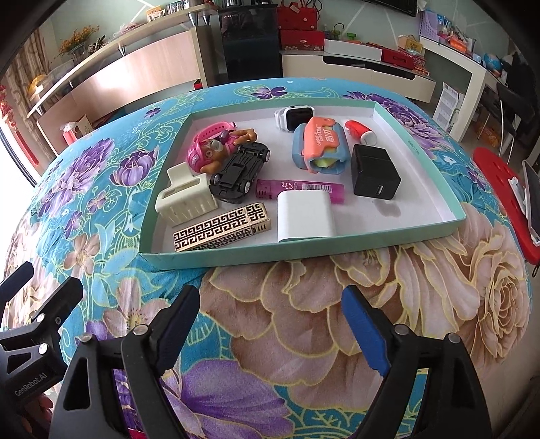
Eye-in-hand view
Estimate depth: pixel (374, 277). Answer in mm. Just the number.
142
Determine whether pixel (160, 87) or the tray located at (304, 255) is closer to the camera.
tray located at (304, 255)
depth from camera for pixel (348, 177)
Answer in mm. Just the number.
196
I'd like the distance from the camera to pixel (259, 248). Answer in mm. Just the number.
136
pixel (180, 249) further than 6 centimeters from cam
yep
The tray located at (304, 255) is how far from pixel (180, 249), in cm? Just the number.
9.6
